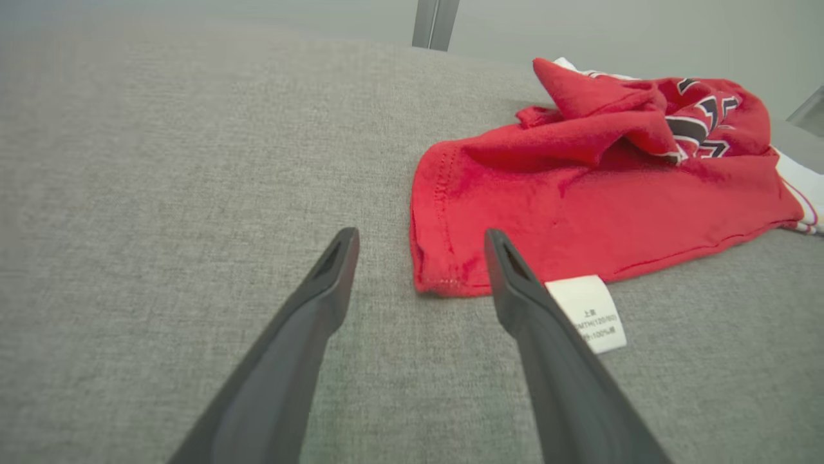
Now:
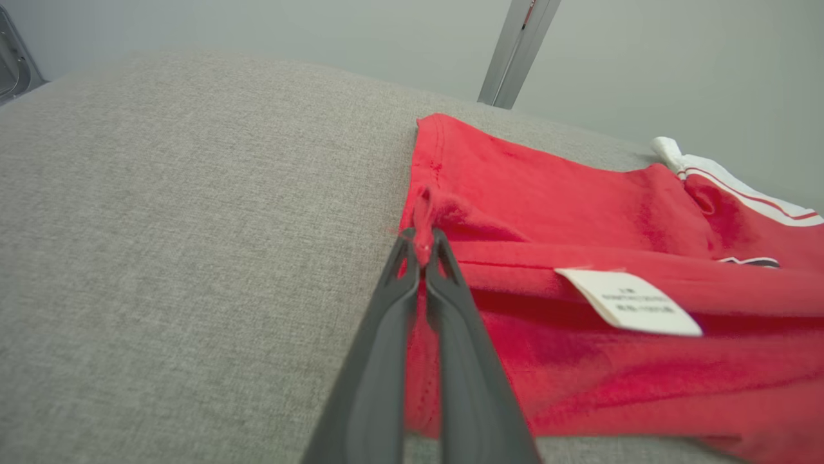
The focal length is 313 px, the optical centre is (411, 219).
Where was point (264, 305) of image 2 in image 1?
[162, 197]
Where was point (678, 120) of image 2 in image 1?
[600, 54]
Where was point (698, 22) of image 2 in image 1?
out of view
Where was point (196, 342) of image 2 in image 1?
[98, 228]
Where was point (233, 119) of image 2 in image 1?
[134, 66]
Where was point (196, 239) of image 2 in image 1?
[98, 157]
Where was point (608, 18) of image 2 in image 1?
out of view
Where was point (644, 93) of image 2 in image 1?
[564, 31]
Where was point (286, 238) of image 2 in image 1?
[184, 149]
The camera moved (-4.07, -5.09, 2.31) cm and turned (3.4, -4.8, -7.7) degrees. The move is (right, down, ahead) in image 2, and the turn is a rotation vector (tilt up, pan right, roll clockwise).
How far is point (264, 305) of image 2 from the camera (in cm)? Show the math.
Same point in image 1: (162, 197)
Lens distortion: small
Without the rotation = (162, 197) rotated by (-3.4, 4.8, 7.7) degrees = (207, 187)
Shift in y = 187 - 305 = -118 px
Pixels from centre = 187 - 219 = -32 px
Depth = (focal length × move down - pixels from centre × move ahead) / shift = (313 × (-5.09) - (-32) × 2.31) / (-118) = (-1593.17 - (-73.92)) / (-118) = -1519.25 / (-118) = 12.9 cm
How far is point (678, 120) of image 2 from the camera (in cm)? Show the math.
Same point in image 1: (600, 54)
Lens distortion: too large to triangulate
Depth ≈ 59.7 cm
